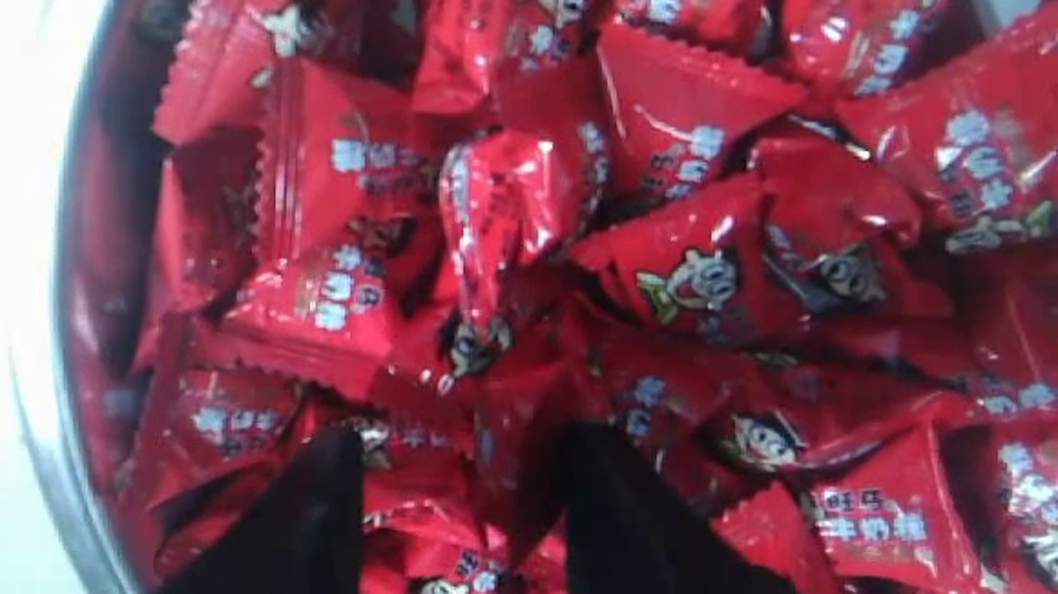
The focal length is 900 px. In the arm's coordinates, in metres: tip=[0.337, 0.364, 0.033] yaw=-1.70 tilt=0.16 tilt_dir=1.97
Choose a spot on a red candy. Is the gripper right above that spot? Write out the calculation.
Red candy: at (675, 141)
Going straight down, the gripper lands at: (468, 476)
Error right in the picture ≈ 0.025 m
Error up in the picture ≈ 0.041 m
Picture right, in the arm's axes = (cos(yaw), sin(yaw)) = (cos(-1.70), sin(-1.70)) = (-0.129, -0.992)
Picture up, in the arm's axes = (-sin(yaw), cos(yaw)) = (0.992, -0.129)
Move = error right × picture right + error up × picture up = 0.025 × (-0.129, -0.992) + 0.041 × (0.992, -0.129) = (0.037, -0.030) m
New position = tip + move = (0.337, 0.364) + (0.037, -0.030) = (0.374, 0.334) m
Distance to move = √(0.037² + (-0.030)²) = 0.048 m
Lined up (within 0.02 m)? 0.048 ≥ 0.02, so no
